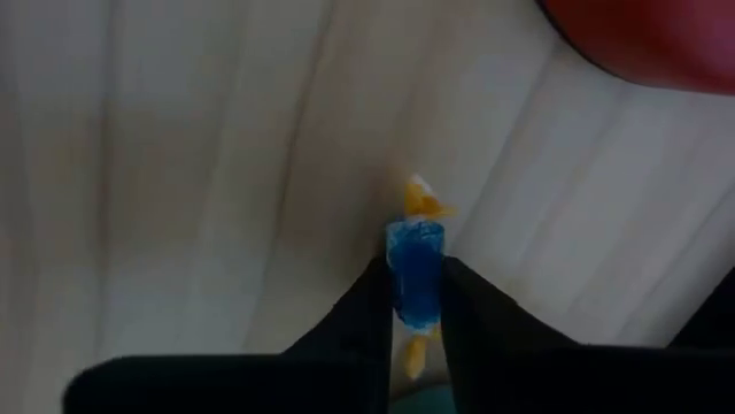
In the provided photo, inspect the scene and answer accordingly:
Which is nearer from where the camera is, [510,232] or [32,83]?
[32,83]

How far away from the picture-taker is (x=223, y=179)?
0.088 m

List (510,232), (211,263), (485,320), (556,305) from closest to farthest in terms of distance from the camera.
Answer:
(485,320), (211,263), (510,232), (556,305)

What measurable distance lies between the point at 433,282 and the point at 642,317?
0.116 meters

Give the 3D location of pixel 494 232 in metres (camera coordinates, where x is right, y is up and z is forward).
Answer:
(0.038, -0.007, 0.115)

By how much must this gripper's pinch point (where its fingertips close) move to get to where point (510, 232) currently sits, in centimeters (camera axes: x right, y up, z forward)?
(3.3, 1.1, 0.8)

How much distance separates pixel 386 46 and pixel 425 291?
0.061 m

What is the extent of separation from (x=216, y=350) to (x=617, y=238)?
0.449 feet

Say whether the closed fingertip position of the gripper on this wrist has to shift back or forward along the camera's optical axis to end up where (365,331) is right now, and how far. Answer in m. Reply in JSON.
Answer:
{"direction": "back", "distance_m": 0.044}

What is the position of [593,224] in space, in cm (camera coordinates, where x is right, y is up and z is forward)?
(7.4, -0.5, 12.4)

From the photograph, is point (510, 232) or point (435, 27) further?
point (510, 232)

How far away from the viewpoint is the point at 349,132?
0.296 feet

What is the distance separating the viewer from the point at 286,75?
0.081m

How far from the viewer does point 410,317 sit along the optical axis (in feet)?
0.327

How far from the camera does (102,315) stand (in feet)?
0.313

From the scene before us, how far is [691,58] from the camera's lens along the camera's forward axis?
7.6 cm

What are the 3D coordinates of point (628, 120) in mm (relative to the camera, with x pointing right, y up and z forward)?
(76, 26, 108)

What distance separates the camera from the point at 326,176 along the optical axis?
9.4 centimetres

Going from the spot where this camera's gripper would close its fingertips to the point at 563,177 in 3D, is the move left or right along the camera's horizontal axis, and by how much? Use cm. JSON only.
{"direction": "right", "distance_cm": 4.7}

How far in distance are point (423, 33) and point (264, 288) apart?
77mm

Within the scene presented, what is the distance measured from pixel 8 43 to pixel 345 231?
0.077 metres

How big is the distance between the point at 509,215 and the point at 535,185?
0.012m

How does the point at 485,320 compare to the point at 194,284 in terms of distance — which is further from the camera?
the point at 194,284

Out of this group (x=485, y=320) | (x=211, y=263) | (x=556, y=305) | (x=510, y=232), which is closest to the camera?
(x=485, y=320)

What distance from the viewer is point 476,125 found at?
98 millimetres

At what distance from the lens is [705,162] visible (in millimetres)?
124

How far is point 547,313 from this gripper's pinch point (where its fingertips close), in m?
0.066
